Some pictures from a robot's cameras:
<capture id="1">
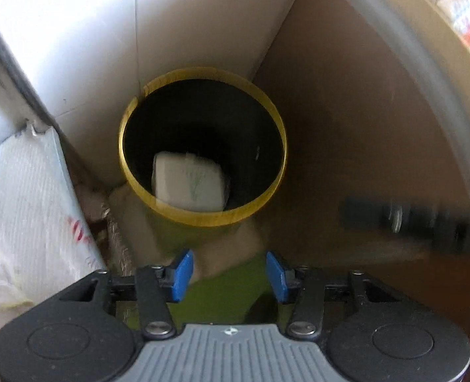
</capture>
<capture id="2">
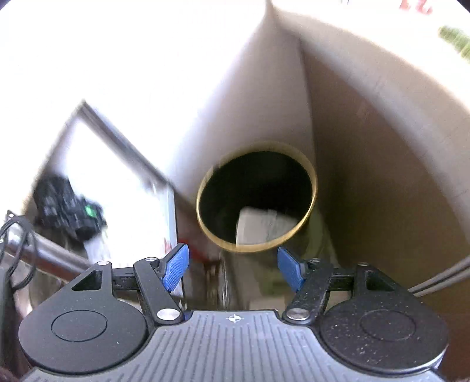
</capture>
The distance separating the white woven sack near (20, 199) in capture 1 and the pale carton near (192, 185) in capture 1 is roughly 11.3 in.
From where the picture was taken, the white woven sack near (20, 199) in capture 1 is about 9.9 in away.
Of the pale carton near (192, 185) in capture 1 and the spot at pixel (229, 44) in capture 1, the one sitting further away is the pale carton near (192, 185) in capture 1.
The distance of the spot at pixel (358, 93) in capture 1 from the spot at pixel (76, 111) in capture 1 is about 16.3 in.
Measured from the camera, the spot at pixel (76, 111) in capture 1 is 12.8 in away.
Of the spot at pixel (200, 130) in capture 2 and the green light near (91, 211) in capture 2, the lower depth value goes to the spot at pixel (200, 130) in capture 2.
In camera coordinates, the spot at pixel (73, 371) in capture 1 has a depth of 1.4 in.
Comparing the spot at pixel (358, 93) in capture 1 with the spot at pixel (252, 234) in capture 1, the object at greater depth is the spot at pixel (252, 234) in capture 1.
